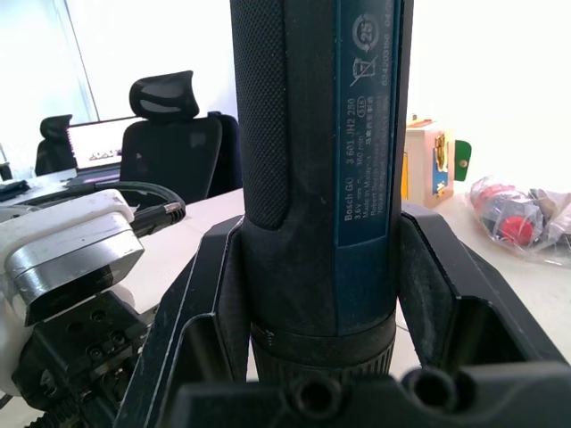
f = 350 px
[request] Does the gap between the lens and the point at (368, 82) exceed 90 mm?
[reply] No.
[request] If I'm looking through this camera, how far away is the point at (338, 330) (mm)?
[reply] 79 mm.
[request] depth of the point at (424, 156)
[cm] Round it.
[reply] 51 cm.
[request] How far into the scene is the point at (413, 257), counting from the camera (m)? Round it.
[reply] 0.07 m.
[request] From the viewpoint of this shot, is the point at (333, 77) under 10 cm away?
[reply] Yes.
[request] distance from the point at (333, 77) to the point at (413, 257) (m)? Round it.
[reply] 0.04 m.
